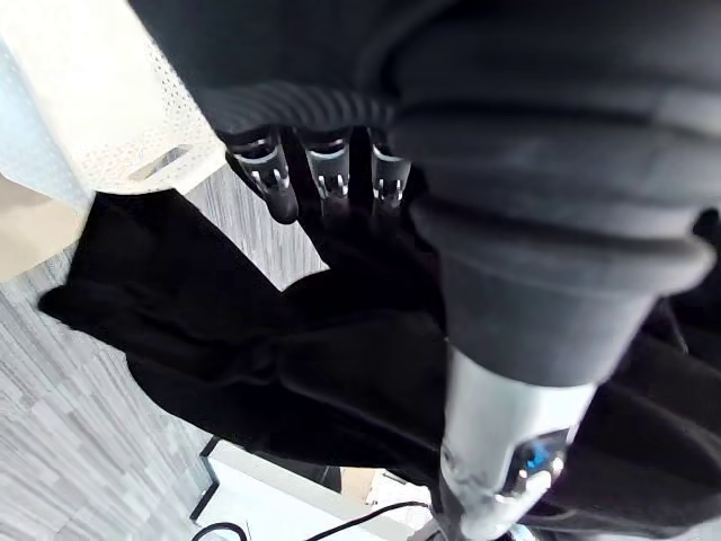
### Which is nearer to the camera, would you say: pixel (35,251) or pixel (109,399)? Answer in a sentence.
Pixel (35,251) is nearer.

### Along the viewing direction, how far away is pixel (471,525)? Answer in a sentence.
It's roughly 10.4 cm from the lens.

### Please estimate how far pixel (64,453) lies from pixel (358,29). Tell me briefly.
approx 138.8 cm

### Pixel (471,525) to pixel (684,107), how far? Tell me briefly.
About 11.5 cm, straight-line.

